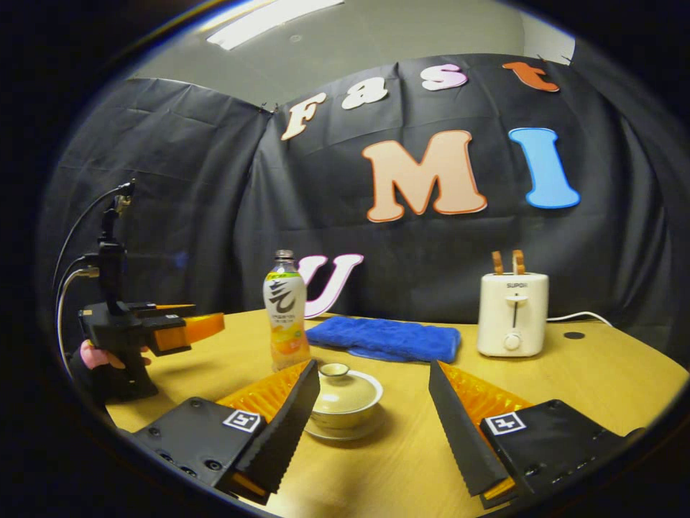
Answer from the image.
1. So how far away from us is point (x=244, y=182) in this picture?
Roughly 116.4 cm.
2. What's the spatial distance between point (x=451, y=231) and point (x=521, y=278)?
They're about 35.6 cm apart.
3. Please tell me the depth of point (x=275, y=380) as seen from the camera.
It's 11.1 cm away.
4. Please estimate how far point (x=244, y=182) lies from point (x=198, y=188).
Estimated: 28.6 cm.
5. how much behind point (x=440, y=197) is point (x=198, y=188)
My estimate is 31.3 cm.
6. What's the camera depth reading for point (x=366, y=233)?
About 79.7 cm from the camera.
